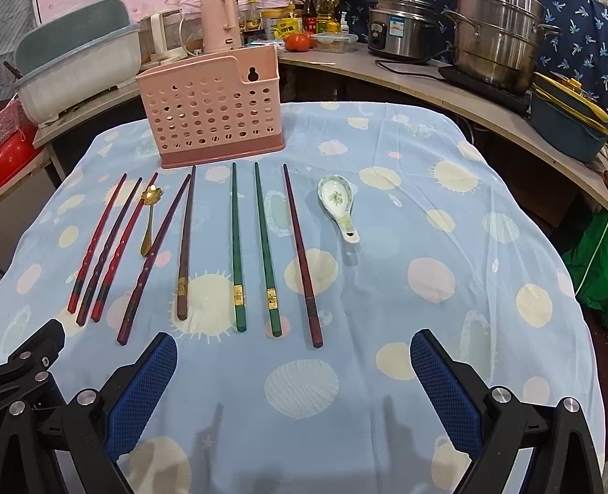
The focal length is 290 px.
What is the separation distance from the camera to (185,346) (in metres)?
0.20

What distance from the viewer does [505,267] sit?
23.9 cm

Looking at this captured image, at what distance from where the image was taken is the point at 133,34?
21.52 inches

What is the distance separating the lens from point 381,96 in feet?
2.42

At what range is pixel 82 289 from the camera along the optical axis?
0.23 m

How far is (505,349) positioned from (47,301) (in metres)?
0.44

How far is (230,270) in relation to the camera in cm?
25.0

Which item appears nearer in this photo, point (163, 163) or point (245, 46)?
point (163, 163)

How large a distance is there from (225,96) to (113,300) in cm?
26.9

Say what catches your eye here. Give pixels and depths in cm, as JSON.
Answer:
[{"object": "white spoon", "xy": [336, 207], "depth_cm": 30.0}]

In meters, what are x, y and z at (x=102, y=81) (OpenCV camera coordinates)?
(-0.559, -0.473, 0.567)

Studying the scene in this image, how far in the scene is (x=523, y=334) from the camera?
7.44 inches

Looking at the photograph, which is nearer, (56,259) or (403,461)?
(403,461)

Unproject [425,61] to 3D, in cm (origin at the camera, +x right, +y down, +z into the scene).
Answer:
(44.1, -67.1, 82.6)

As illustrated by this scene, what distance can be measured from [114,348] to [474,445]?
247 millimetres

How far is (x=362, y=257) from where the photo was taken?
10.05 inches

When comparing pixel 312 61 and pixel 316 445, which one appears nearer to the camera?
pixel 316 445

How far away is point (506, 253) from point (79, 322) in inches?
16.73
